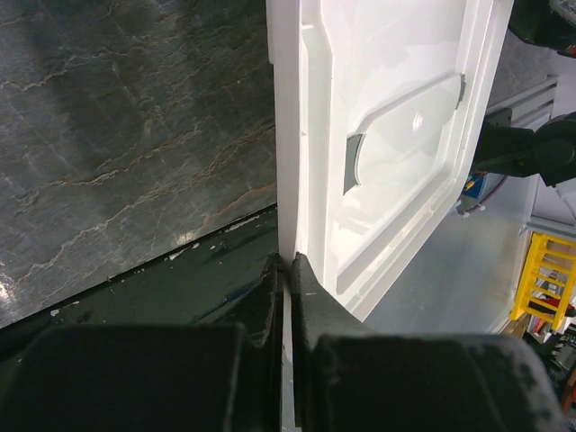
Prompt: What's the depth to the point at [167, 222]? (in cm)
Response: Around 24.1 cm.

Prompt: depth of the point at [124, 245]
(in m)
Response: Around 0.227 m.

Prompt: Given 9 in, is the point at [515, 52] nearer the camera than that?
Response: No.

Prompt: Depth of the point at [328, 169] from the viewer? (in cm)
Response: Around 15.5 cm.

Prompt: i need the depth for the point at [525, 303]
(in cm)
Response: Around 88.7 cm.

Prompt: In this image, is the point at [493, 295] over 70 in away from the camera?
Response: No.

